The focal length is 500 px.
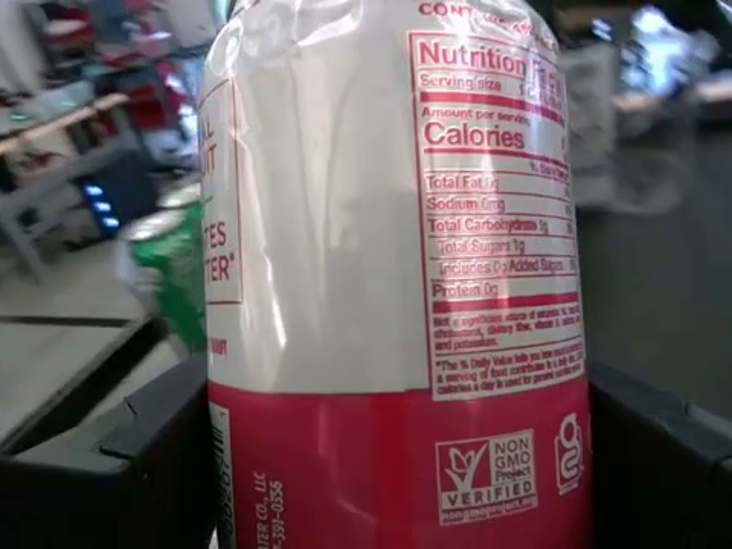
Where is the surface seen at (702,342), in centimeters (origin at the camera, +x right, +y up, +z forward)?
(24.7, -5.0, 37.2)

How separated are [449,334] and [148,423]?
4.3cm

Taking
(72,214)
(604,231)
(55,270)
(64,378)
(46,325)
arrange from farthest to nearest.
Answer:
(72,214), (55,270), (46,325), (64,378), (604,231)

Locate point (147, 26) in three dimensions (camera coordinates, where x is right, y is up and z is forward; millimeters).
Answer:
(-1898, 2146, 4174)

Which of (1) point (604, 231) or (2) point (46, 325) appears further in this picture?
(2) point (46, 325)

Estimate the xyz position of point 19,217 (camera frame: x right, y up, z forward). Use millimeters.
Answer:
(-2566, 423, 3504)

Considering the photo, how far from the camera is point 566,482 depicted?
73 mm

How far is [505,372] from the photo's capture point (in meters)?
0.070

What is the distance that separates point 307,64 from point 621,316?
0.411 meters

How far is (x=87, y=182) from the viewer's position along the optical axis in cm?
339.7

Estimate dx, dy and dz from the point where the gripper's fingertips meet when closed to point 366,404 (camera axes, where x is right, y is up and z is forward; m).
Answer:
(-0.005, 0.003, -0.043)

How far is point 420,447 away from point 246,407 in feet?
0.085

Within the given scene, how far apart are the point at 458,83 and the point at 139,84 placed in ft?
16.351

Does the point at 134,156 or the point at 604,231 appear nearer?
the point at 604,231

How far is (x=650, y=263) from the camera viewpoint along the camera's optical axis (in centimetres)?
46.9

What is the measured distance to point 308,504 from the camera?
0.067m

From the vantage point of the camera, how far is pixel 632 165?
0.500 meters

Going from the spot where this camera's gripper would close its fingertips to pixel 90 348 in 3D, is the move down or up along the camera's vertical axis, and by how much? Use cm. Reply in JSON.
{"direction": "down", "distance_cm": 33.3}

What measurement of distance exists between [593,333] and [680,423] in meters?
0.366

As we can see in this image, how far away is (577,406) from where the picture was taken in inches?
3.01

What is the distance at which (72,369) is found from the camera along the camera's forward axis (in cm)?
215.1

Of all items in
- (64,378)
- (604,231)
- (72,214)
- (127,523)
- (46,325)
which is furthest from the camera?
(72,214)

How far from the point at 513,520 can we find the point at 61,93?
426.1cm

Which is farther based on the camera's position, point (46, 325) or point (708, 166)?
point (46, 325)

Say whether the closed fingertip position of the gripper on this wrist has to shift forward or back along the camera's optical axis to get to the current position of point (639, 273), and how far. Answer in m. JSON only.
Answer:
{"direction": "forward", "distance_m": 0.349}

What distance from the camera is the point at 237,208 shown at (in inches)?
3.01

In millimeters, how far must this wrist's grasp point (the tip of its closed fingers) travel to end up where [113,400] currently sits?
452
